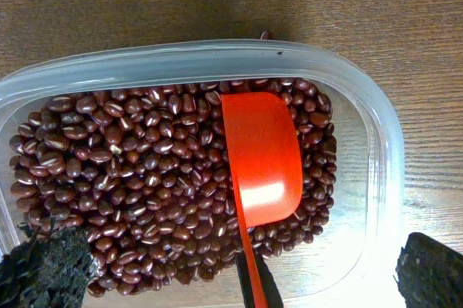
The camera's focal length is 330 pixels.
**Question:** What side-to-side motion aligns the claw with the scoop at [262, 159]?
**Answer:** 5 mm to the right

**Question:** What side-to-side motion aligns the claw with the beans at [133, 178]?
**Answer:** 49 mm to the left

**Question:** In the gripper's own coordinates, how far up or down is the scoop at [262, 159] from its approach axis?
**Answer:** 7 mm up

